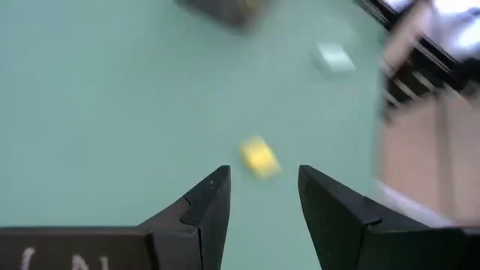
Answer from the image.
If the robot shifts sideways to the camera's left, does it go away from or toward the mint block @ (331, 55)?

away from

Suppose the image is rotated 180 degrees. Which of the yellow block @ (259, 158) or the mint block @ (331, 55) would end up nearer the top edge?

the yellow block

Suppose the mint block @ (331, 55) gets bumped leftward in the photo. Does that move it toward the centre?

yes

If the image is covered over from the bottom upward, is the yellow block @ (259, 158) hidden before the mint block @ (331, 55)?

yes

